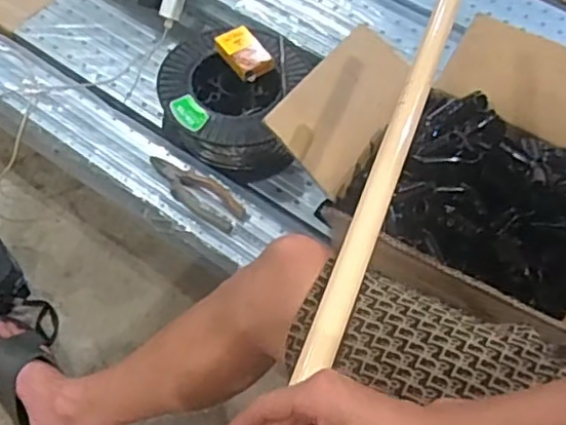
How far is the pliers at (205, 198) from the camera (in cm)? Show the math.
Opposite edges: (149, 157), (244, 223)
Actual size parallel to the image plane ≈ 16.5 cm
Size in the image = sqrt((244 - 149)^2 + (223 - 157)^2) = 116 px
Focal length ≈ 660 px
Depth = focal length * actual size / size in the image = 660 * 16.5 / 116 = 93.9 cm
